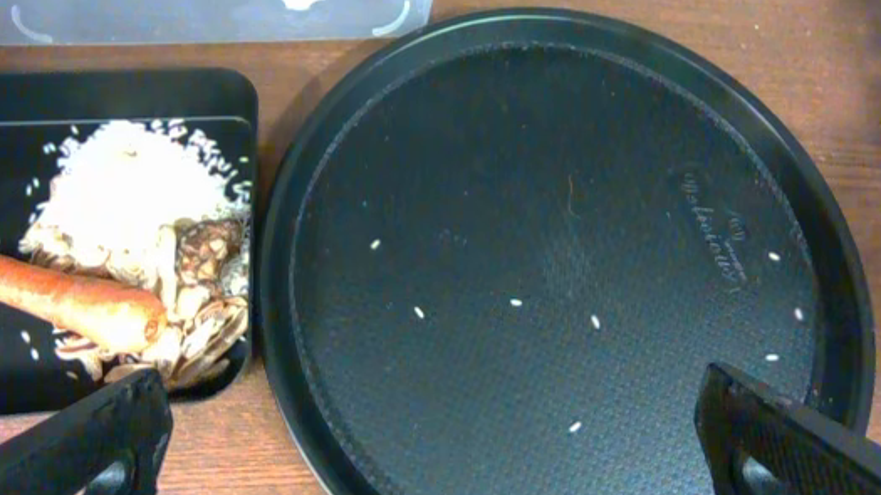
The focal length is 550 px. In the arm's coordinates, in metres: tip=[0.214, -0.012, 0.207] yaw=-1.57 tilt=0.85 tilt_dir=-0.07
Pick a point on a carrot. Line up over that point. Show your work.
Carrot: at (59, 297)
Where the gripper would land: (399, 416)
Gap right in the image ≈ -0.172 m
Gap up in the image ≈ 0.051 m
Image right, in the arm's axes = (cos(yaw), sin(yaw)) = (cos(-1.57), sin(-1.57)) = (0.001, -1.000)
Image up, in the arm's axes = (-sin(yaw), cos(yaw)) = (1.000, 0.001)
Move = gap right * image right + gap up * image up = -0.172 * (0.001, -1.000) + 0.051 * (1.000, 0.001) = (0.051, 0.172) m
New position = tip + move = (0.214, -0.012) + (0.051, 0.172) = (0.265, 0.160) m
Distance to move = sqrt(0.051^2 + 0.172^2) = 0.179 m
Lined up already (within 0.02 m)? 0.179 >= 0.02, so no
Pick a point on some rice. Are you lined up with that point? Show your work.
Rice: at (126, 185)
Where the gripper would land: (399, 416)
Gap right in the image ≈ -0.165 m
Gap up in the image ≈ 0.123 m
Image right, in the arm's axes = (cos(yaw), sin(yaw)) = (cos(-1.57), sin(-1.57)) = (0.001, -1.000)
Image up, in the arm's axes = (-sin(yaw), cos(yaw)) = (1.000, 0.001)
Move = gap right * image right + gap up * image up = -0.165 * (0.001, -1.000) + 0.123 * (1.000, 0.001) = (0.123, 0.165) m
New position = tip + move = (0.214, -0.012) + (0.123, 0.165) = (0.337, 0.153) m
Distance to move = sqrt(0.123^2 + 0.165^2) = 0.206 m
Lined up (within 0.02 m)? 0.206 >= 0.02, so no
